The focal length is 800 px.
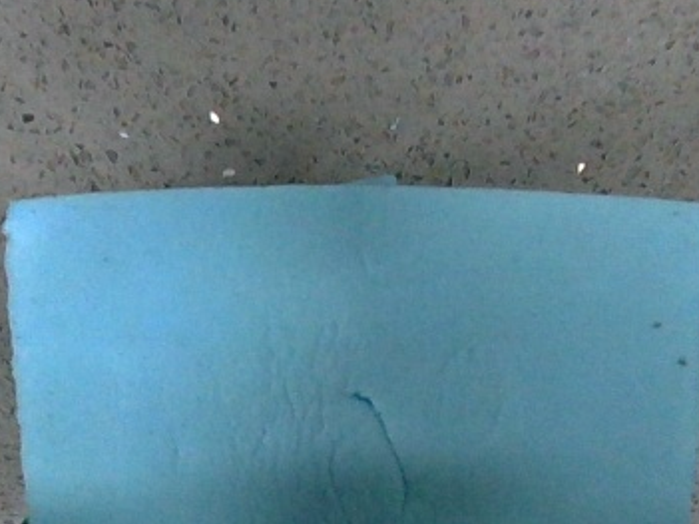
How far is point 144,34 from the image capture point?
8.24 inches

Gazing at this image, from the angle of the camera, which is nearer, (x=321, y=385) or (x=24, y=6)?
(x=321, y=385)

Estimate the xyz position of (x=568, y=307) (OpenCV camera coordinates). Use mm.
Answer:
(18, 4, 69)

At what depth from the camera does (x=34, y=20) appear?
8.05 inches

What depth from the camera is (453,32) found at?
0.225 metres

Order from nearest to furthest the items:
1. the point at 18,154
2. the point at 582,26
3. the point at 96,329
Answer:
the point at 96,329
the point at 18,154
the point at 582,26

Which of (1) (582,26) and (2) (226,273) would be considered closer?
(2) (226,273)

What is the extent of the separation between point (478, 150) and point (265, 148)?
0.057 meters

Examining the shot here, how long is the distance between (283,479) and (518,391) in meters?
0.021

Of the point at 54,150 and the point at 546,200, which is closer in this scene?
the point at 546,200

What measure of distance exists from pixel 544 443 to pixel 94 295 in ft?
0.131

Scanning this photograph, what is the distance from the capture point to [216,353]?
2.57 inches

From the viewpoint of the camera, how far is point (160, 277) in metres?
0.065

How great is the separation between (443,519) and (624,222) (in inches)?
1.15

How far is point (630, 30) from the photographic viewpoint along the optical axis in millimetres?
235

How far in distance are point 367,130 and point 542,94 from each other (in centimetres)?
5.0

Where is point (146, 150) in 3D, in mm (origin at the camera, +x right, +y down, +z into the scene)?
(-53, -29, 206)

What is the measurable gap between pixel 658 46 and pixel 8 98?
0.177m

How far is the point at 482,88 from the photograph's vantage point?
0.225 m

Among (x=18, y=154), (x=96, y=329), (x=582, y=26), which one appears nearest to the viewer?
(x=96, y=329)

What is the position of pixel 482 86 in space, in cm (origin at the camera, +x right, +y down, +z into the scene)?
(3.5, -4.7, 22.5)

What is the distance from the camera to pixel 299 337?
6.6 cm

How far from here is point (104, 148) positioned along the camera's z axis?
8.02 inches
